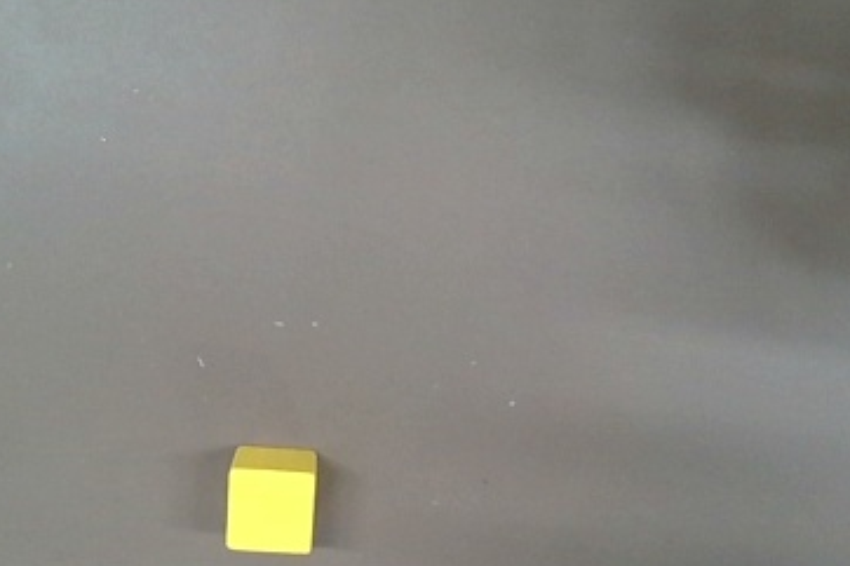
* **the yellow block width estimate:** 5.0 cm
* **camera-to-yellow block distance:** 52.5 cm
